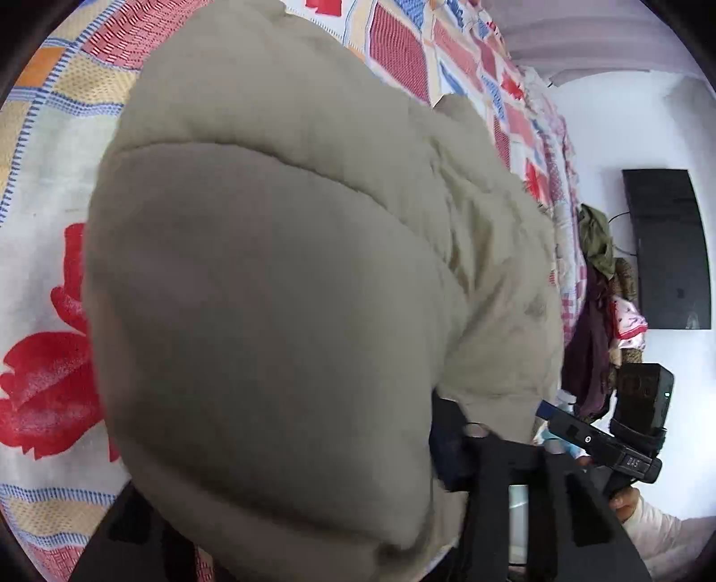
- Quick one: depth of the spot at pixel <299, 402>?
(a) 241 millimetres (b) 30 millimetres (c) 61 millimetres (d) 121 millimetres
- c
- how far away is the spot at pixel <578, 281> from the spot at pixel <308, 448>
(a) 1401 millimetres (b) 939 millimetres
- b
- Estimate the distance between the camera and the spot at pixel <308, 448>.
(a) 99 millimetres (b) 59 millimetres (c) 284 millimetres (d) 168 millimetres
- b
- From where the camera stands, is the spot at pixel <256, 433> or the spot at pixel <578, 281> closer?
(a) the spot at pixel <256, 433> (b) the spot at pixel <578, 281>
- a
